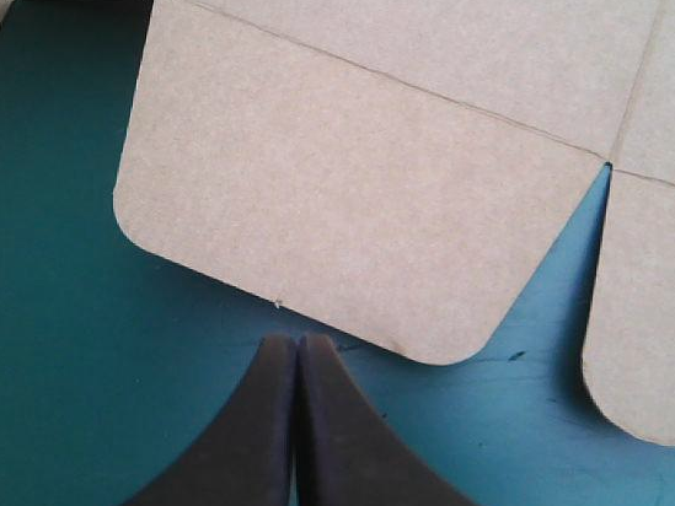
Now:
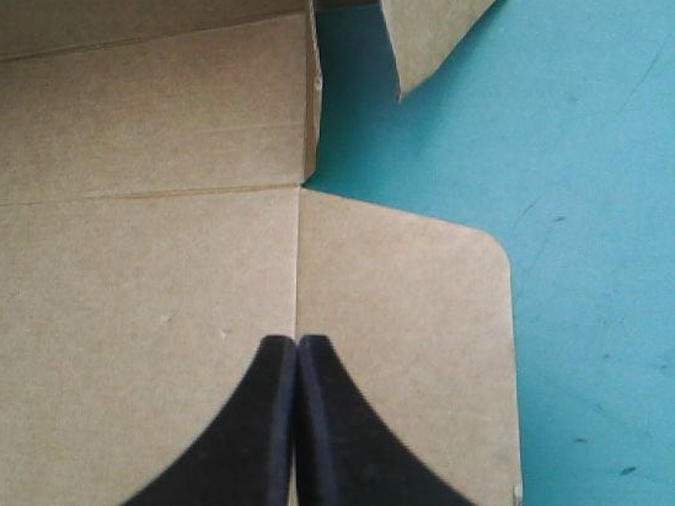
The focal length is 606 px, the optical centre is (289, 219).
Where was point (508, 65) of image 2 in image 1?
out of view
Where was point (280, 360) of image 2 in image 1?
on the gripper
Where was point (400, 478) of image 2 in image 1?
on the gripper
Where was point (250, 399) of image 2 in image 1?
on the gripper
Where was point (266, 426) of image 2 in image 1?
on the gripper
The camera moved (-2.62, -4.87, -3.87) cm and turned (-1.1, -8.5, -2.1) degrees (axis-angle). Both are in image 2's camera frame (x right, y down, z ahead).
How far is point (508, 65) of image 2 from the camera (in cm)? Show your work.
In image 1: out of view, so can't triangulate
Depth ≈ 28.8 cm
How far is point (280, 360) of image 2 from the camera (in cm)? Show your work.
In image 1: it moves with the camera, so can't triangulate
Depth ≈ 10.5 cm
